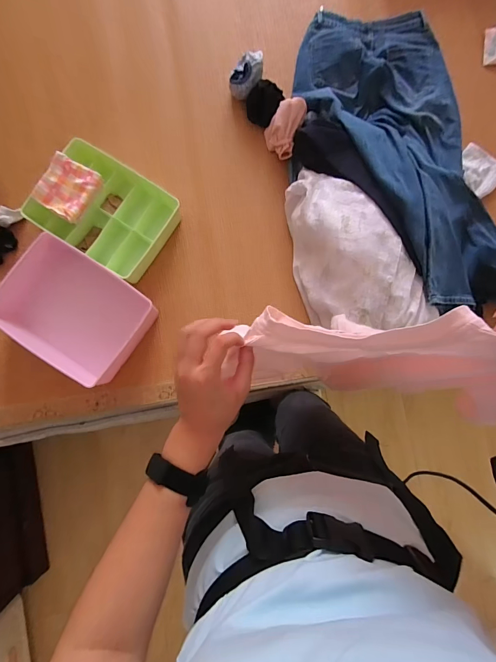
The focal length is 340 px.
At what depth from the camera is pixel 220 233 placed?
0.893 meters

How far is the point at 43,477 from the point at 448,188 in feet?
5.278

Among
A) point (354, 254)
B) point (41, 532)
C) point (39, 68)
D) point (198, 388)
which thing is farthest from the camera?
point (41, 532)

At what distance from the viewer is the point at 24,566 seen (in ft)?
3.867

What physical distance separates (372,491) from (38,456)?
1320 millimetres

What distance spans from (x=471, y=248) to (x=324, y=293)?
387 millimetres

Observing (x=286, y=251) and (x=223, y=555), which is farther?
(x=286, y=251)

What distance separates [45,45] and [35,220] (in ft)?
1.554

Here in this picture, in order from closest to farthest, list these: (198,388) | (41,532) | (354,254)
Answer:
(198,388)
(354,254)
(41,532)

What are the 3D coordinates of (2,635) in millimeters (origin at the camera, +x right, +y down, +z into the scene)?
(-782, 971, 1076)

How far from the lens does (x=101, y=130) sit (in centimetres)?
90.7

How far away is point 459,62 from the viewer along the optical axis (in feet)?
3.118

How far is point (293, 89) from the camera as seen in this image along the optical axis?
92.5 centimetres

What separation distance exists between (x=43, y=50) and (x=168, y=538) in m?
1.166

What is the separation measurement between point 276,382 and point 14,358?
2.123 ft

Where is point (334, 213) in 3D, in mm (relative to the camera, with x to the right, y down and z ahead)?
(199, -270, 778)

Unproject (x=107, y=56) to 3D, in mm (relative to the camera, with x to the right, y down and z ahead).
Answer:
(-380, -741, 912)

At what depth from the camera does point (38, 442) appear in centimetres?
128.7

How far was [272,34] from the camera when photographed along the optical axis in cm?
93.5

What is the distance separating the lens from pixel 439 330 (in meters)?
0.228

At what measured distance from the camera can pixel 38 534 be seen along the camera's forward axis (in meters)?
1.235

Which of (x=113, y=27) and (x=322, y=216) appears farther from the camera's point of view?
(x=113, y=27)
